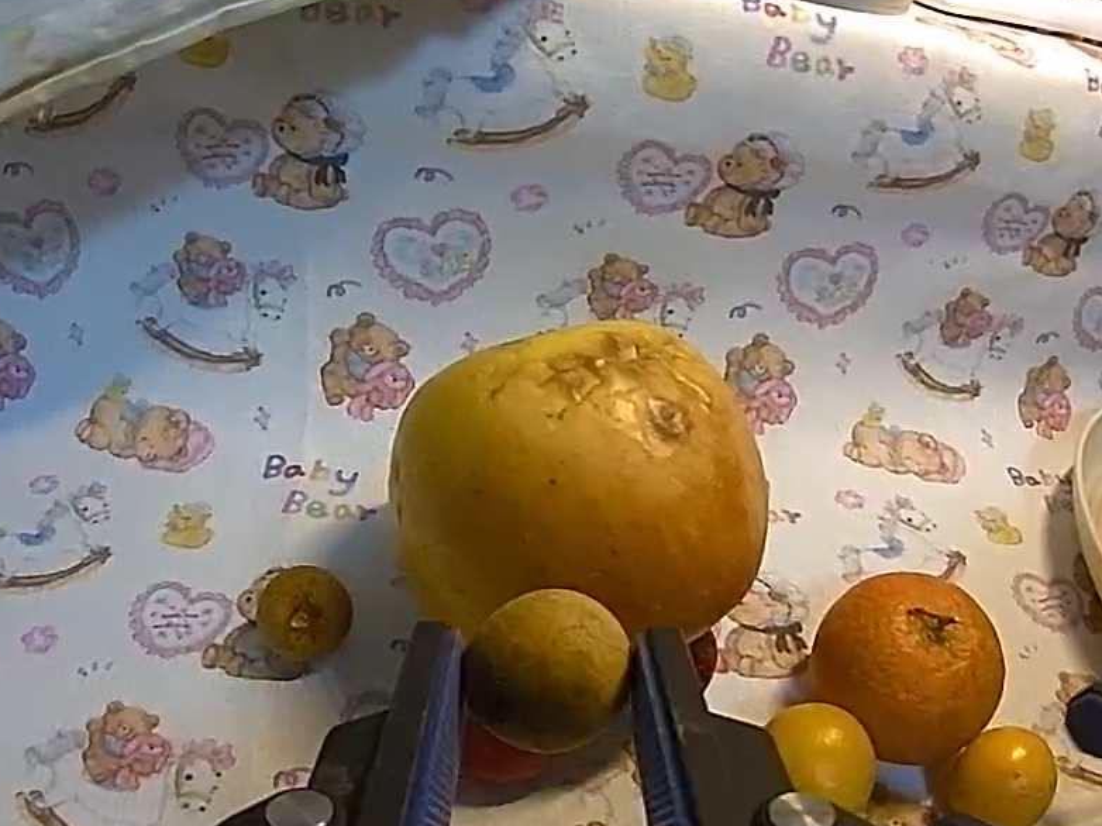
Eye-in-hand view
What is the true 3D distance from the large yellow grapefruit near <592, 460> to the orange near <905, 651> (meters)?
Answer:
0.088 m
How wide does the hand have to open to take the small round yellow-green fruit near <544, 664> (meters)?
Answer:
0.022 m
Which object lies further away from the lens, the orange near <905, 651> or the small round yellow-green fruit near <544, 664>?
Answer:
The orange
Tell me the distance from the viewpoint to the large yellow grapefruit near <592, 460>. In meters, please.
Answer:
0.162 m
